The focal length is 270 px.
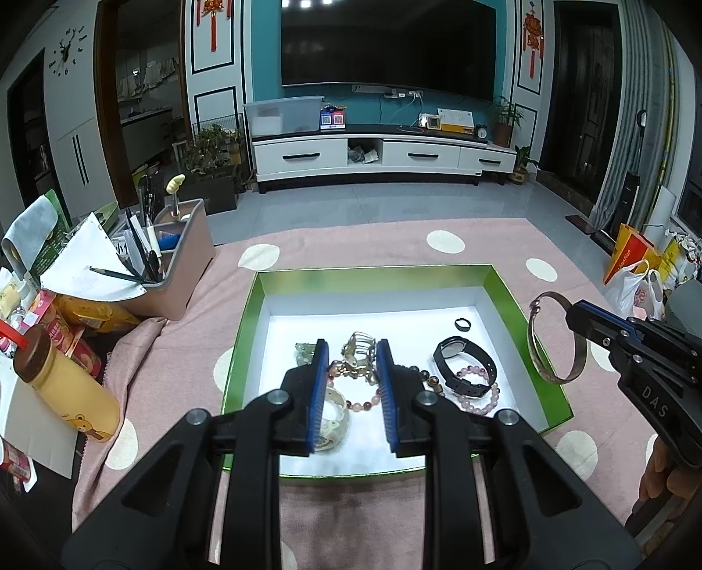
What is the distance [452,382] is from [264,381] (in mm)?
189

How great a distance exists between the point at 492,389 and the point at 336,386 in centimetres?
16.7

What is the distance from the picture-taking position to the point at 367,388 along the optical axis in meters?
0.254

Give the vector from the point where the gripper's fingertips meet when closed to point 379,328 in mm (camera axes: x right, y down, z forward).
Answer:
(34, 25, 185)

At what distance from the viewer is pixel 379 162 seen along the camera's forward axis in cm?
172.7

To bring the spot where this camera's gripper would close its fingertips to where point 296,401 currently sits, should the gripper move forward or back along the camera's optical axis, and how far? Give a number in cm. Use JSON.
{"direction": "back", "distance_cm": 5.4}

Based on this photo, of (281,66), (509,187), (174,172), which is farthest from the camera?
(174,172)

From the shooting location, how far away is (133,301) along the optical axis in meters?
0.270

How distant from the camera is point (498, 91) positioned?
65.00 inches

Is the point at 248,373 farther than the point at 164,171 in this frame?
No

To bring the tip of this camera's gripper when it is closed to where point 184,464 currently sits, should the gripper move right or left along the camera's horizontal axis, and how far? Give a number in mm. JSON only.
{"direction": "left", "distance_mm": 39}

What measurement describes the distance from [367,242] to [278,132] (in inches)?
55.70

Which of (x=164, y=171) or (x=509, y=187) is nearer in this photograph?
(x=509, y=187)

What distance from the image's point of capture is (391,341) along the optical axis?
299 millimetres

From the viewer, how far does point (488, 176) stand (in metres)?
2.040

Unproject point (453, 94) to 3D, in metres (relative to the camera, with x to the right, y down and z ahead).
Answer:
(0.815, -1.454, 1.660)

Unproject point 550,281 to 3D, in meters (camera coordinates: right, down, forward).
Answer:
(0.356, 0.007, 0.385)

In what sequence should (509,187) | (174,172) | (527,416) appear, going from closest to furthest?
1. (527,416)
2. (509,187)
3. (174,172)

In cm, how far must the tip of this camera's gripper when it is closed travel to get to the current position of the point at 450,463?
8.6

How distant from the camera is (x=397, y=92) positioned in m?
1.639

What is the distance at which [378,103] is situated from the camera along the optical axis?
1.701 meters

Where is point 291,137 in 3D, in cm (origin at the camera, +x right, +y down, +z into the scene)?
(-36.5, -87.0, 147.7)

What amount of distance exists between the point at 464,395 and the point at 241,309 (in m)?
0.288

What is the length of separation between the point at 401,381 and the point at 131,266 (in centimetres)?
37.3

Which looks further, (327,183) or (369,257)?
(327,183)

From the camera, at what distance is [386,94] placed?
1.650m

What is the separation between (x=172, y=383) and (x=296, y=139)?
159.7 centimetres
